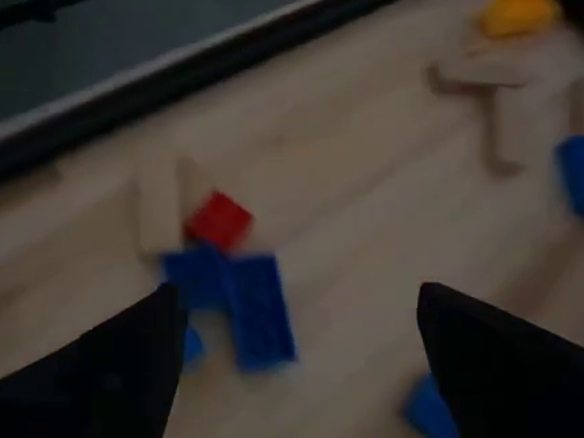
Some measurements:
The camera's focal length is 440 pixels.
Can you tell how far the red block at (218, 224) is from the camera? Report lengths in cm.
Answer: 26.8 cm.
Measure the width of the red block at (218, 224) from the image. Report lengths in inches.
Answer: 1.3 in.
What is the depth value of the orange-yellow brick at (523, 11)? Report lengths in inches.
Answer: 15.8 in.
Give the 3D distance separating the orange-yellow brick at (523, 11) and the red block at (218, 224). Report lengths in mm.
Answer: 357 mm.
